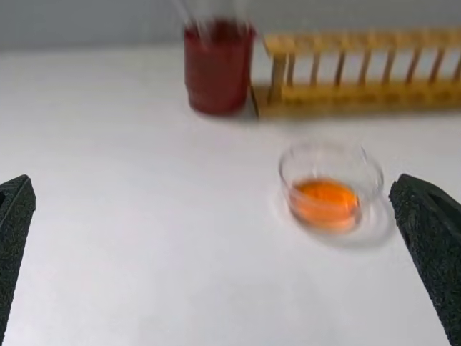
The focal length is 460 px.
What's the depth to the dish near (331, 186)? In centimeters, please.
That's 43.6 cm.
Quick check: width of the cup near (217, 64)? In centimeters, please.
Around 7.2 cm across.
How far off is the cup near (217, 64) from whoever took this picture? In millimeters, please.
About 495 mm.
